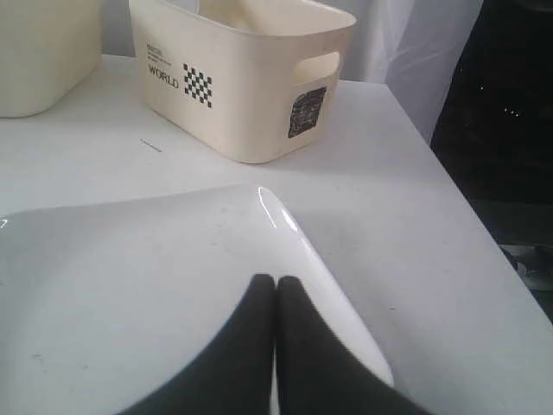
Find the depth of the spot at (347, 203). The spot at (347, 203) sits about 17.3 in away.
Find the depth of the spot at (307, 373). The spot at (307, 373) sits about 2.7 in away.
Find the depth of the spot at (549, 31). The spot at (549, 31) sits about 47.3 in away.
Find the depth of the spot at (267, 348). The spot at (267, 348) sits about 3.2 in away.
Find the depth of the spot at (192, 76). The spot at (192, 76) sits about 17.6 in away.
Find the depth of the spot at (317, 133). The spot at (317, 133) sits about 20.9 in away.
